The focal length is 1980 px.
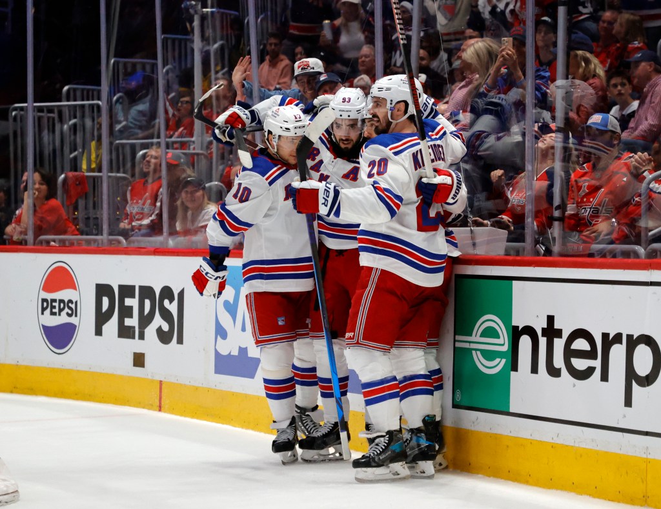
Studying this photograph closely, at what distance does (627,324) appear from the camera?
21.2ft

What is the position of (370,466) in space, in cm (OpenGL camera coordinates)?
(14, -76, -713)

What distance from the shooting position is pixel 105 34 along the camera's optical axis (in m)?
12.4

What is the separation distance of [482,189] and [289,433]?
4.61 ft

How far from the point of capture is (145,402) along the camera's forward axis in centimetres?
1094

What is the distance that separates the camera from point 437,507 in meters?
6.46

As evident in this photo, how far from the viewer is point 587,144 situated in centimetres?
763

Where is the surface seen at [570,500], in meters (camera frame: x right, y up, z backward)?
(0.80, -0.82, -6.59)

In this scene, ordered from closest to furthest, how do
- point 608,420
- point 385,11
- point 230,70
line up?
point 608,420 < point 385,11 < point 230,70

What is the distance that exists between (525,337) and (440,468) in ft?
2.55

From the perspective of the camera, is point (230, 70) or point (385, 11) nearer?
point (385, 11)

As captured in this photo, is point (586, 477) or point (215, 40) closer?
point (586, 477)

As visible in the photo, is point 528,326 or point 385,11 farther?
point 385,11

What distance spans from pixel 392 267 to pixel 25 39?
22.6ft

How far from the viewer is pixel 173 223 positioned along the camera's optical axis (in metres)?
11.4

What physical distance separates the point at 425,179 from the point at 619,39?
4.77ft

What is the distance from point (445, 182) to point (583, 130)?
85cm

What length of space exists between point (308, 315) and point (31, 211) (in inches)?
199

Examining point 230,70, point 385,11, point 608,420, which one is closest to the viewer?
point 608,420

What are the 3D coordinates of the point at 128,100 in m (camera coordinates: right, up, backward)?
(-1.26, 0.96, -12.27)

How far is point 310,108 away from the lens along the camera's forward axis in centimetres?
848

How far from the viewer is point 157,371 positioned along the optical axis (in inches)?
426

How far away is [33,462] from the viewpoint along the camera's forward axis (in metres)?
8.03
